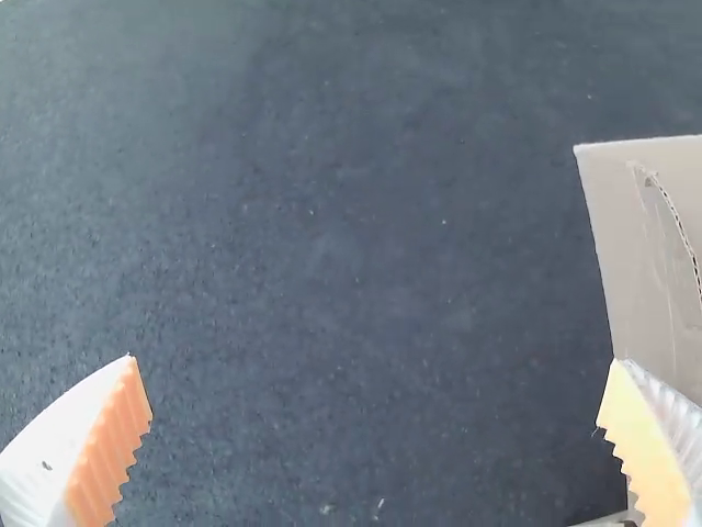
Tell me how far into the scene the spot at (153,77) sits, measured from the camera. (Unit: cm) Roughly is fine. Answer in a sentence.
The camera is 40 centimeters from the spot at (153,77).

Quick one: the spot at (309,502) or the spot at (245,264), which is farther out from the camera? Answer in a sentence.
It would be the spot at (245,264).

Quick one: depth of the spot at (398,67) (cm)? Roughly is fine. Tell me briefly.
Around 38 centimeters.

